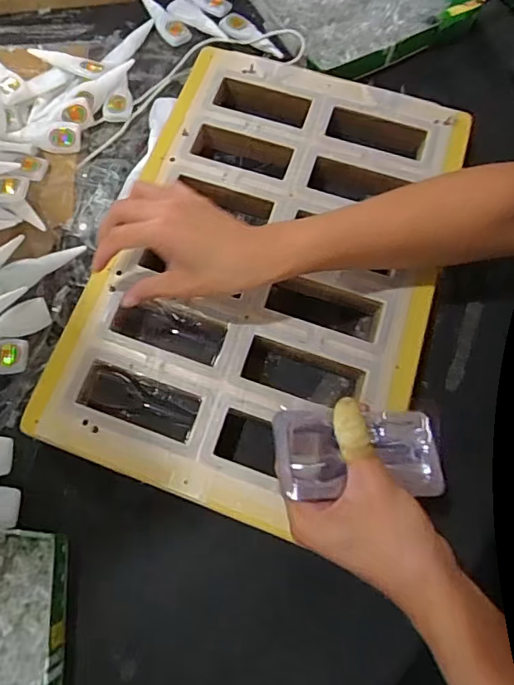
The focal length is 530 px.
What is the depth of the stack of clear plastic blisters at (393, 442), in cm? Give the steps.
Edges: (274, 455), (437, 450)
True span: about 10.5 cm
Span in the image = sqrt((437 - 274)^2 + (455 - 450)^2) = 163 px
Depth = focal length * true span / span in the image = 530 * 10.5 / 163 = 34.1 cm
